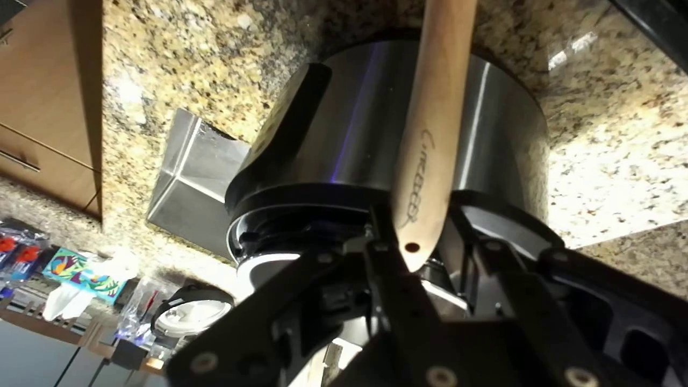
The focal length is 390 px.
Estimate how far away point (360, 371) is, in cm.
8.1
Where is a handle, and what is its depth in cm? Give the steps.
Pixel: (438, 107)
Opposite edges: (404, 130), (458, 138)
Apparent size = √((458 - 404)² + (138 - 130)²) = 55 px
Real size ≈ 2.1 cm
Depth = focal length · real size / apparent size = 390 · 2.1 / 55 = 14.9 cm
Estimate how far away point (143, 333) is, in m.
1.24
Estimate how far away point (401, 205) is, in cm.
15.1
